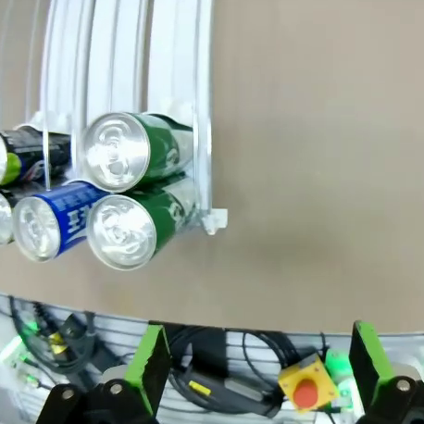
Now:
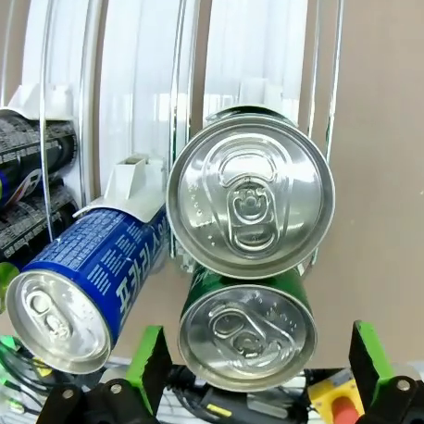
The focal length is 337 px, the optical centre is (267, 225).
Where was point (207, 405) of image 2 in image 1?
[189, 382]
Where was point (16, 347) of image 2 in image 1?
[37, 328]
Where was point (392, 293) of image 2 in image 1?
[307, 260]
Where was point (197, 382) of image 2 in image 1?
[184, 362]
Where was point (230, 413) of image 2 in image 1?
[209, 391]
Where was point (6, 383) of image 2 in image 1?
[26, 360]
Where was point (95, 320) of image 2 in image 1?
[52, 223]
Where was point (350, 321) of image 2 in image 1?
[274, 284]
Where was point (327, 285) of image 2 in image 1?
[248, 250]
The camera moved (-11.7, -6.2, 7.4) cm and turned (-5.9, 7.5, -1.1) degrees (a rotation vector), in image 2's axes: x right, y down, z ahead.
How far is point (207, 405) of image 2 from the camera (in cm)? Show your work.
Match in image 1: (189, 382)
Lens distortion: too large to triangulate
Depth ≈ 45.3 cm
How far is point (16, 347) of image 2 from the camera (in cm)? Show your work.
Match in image 1: (37, 328)
Lens distortion: too large to triangulate
Depth ≈ 43.9 cm
